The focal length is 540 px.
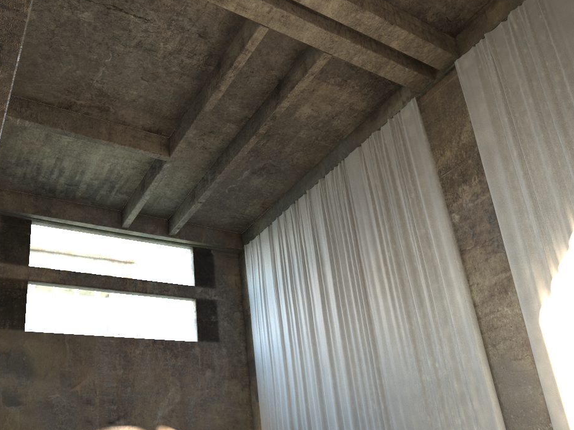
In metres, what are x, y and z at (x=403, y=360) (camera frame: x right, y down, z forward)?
(2.38, 2.95, 10.78)

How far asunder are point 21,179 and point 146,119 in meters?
4.09

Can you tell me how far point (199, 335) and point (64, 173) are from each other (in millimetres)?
5792

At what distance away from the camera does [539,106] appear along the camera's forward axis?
951cm

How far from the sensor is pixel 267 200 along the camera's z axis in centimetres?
1653

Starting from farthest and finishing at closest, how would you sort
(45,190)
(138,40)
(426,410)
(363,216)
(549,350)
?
(45,190), (363,216), (138,40), (426,410), (549,350)

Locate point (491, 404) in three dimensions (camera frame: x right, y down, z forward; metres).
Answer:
(3.49, 3.22, 8.90)

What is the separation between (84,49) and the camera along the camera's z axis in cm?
1091

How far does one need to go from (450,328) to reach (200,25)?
734cm

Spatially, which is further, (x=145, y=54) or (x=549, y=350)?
(x=145, y=54)

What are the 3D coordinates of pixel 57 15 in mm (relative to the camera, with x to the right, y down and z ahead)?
(-4038, -3470, 10212)

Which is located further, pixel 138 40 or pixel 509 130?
pixel 138 40

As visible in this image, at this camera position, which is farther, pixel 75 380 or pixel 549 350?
pixel 75 380

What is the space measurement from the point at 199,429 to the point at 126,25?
10167 millimetres

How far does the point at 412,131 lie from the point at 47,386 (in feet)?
34.5

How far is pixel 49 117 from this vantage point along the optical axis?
11.9m

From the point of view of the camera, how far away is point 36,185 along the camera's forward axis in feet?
47.7

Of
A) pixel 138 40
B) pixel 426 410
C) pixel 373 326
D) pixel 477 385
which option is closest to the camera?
pixel 477 385

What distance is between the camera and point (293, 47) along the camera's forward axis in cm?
1145

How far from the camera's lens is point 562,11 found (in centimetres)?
950

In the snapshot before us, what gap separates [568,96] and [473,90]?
2.00 meters

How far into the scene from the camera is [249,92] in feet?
40.8

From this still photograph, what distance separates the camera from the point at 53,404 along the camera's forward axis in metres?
12.8
